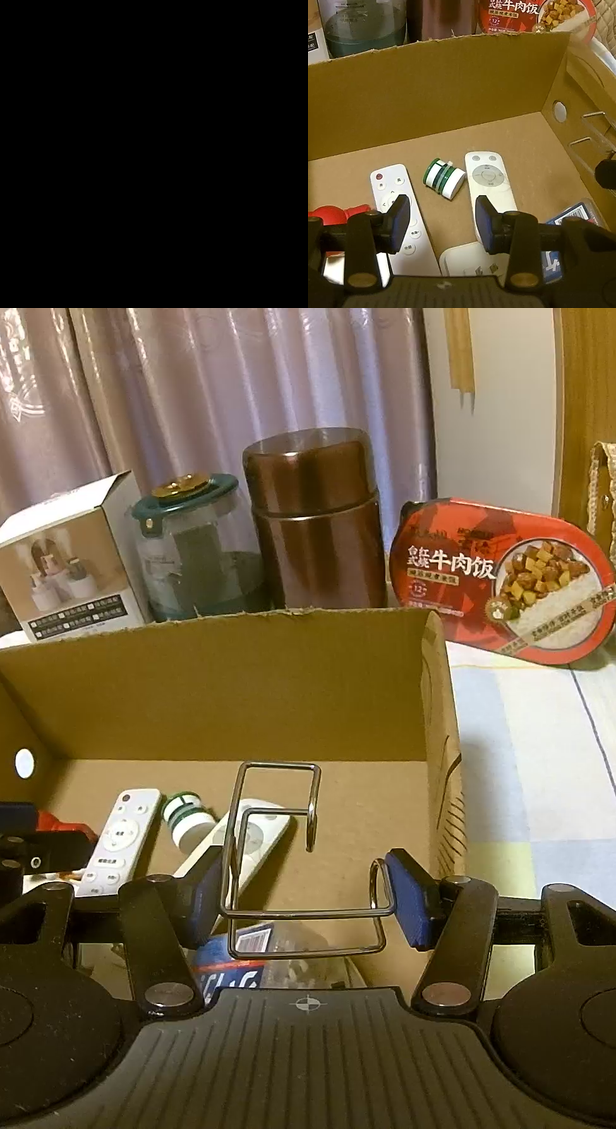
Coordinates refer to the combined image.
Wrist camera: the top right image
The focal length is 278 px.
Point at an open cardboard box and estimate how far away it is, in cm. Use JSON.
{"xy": [395, 91], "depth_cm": 25.3}
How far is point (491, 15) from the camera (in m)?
0.413
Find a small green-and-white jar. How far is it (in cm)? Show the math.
Position in the image: (444, 178)
Edge pixels: (428, 168), (459, 188)
Apparent span = √((459 - 428)² + (188 - 168)²) = 37 px
True span ≈ 3.7 cm
Distance = focal length × true span / apparent span = 278 × 3.7 / 37 = 27.8 cm
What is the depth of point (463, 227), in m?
0.258
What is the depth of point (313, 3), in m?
0.273
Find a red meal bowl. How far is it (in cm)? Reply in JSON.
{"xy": [536, 5], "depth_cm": 39.4}
